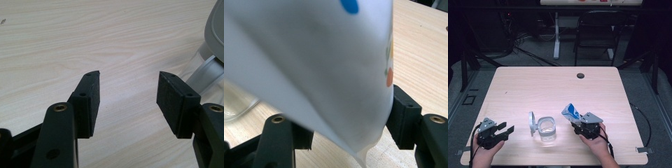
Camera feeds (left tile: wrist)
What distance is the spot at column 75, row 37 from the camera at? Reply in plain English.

The camera sees the spot at column 75, row 37 at a depth of 10.6 in.

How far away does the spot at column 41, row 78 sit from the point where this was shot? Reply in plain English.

The spot at column 41, row 78 sits 8.5 in from the camera.

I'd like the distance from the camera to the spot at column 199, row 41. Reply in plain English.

The spot at column 199, row 41 sits 12.0 in from the camera.

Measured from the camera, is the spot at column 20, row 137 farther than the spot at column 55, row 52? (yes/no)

no

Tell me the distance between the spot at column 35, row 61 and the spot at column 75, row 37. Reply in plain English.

Straight-line distance, the spot at column 35, row 61 to the spot at column 75, row 37: 3.1 in.

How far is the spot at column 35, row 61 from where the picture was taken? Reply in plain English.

In this image, the depth of the spot at column 35, row 61 is roughly 9.1 in.

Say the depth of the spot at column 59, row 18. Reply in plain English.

The spot at column 59, row 18 appears at a camera distance of 11.7 in.

